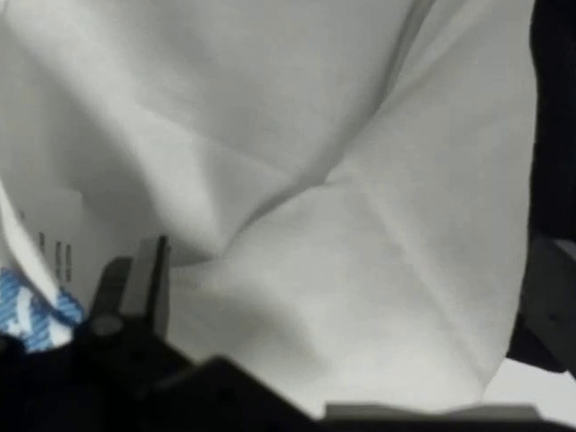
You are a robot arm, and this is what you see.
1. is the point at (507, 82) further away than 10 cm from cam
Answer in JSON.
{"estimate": true}
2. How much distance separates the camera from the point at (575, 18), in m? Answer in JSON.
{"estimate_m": 0.363}
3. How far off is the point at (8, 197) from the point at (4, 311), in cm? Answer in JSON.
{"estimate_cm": 3.2}
